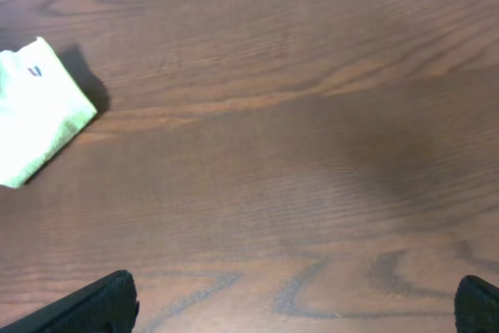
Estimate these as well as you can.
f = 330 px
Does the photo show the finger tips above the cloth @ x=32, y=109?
No.
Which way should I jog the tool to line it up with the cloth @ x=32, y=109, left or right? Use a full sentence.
Aligning the TCP with the cloth @ x=32, y=109 requires a shift to the left.
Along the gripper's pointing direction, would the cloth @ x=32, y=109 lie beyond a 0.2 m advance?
yes
